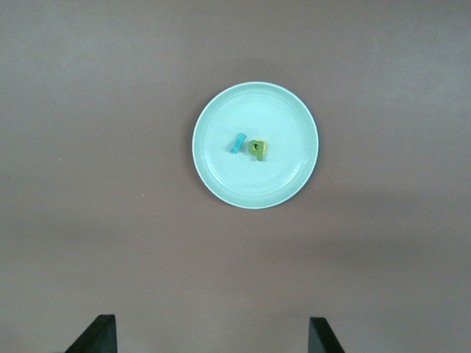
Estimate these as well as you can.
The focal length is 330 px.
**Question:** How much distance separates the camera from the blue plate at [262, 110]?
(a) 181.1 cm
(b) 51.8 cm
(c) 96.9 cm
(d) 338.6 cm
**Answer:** b

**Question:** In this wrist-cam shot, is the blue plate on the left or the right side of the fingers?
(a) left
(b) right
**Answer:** b

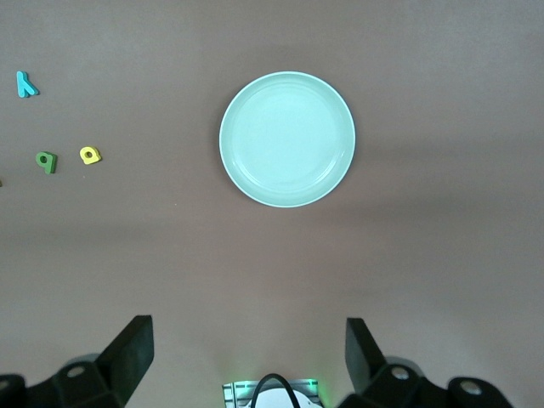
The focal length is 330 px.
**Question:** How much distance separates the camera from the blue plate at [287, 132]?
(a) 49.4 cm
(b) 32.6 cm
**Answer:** a

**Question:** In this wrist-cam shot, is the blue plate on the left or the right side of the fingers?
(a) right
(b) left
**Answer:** a

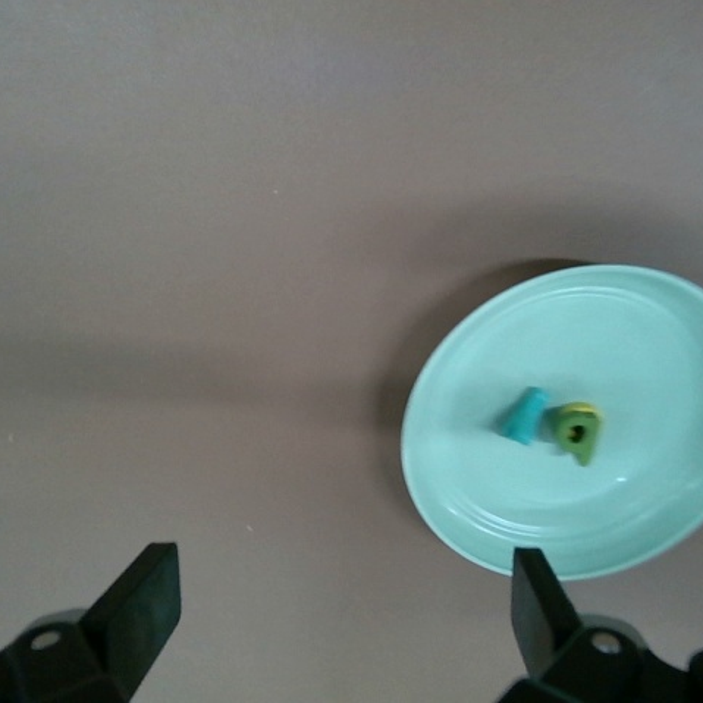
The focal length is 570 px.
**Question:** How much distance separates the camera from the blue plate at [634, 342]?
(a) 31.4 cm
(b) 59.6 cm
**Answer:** a

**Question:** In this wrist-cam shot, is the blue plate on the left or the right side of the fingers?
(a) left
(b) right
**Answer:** b

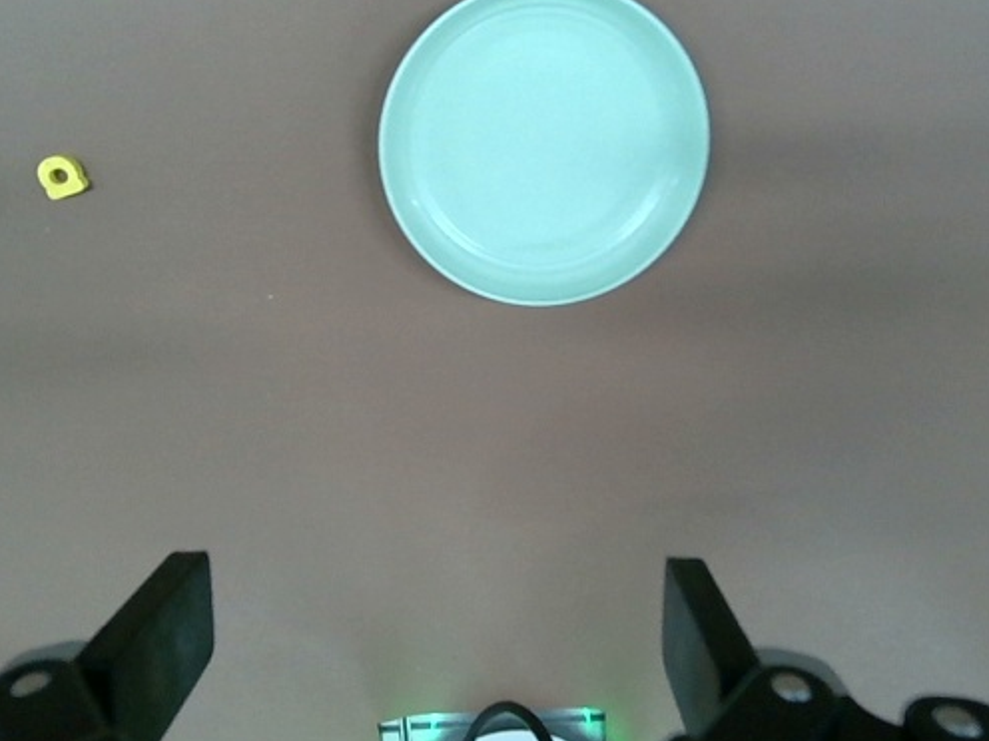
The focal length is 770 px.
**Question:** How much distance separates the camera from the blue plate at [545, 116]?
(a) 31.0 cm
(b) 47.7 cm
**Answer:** b

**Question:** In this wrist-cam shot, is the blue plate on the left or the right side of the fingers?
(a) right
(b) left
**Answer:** a

